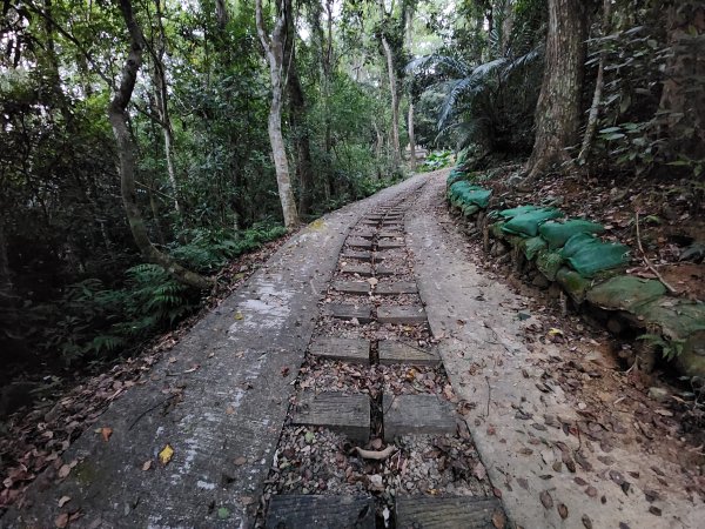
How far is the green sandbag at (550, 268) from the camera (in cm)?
286.7
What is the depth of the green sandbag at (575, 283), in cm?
256.4
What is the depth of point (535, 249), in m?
3.16
